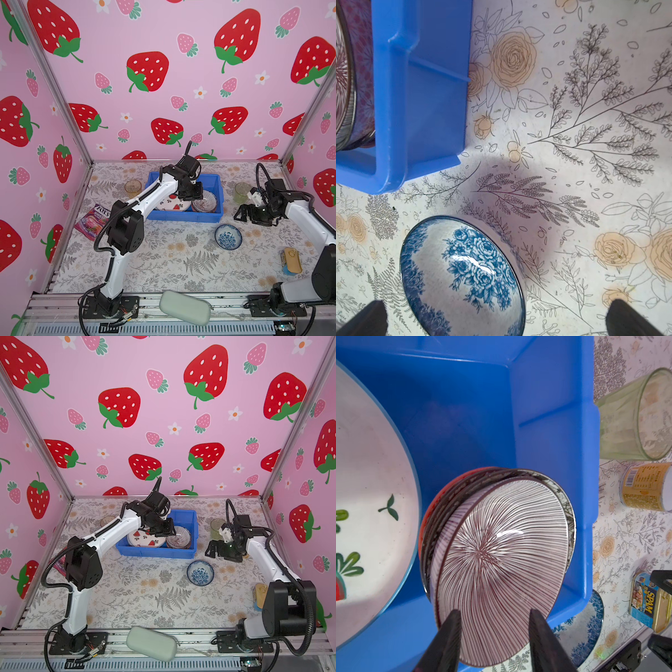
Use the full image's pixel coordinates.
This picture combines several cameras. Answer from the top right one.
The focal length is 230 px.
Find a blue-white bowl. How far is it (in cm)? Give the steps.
Position in the image: (463, 285)
Opposite edges: (411, 308), (513, 269)
Span in pixels = sqrt((513 - 411)^2 + (308 - 269)^2) = 109 px
Real span: about 9.8 cm
Distance from the camera = focal length * real span / span in pixels = 230 * 9.8 / 109 = 20.7 cm
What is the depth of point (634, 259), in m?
0.172
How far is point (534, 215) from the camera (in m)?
0.201
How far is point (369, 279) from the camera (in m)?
0.330
